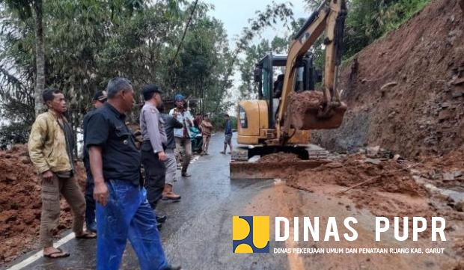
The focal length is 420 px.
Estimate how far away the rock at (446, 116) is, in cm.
914.1
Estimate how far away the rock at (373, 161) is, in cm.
840.2
